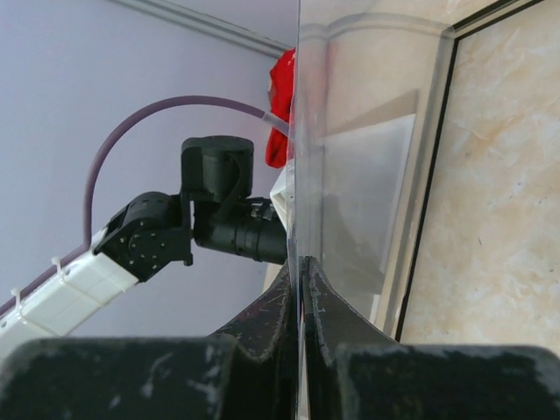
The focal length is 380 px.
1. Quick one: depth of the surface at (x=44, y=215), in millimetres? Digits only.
779
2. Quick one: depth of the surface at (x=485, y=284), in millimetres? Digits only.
290
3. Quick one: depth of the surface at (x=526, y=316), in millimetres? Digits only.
251
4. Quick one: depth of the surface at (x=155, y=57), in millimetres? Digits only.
821
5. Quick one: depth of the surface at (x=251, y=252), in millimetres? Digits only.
392
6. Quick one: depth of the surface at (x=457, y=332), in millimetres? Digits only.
308
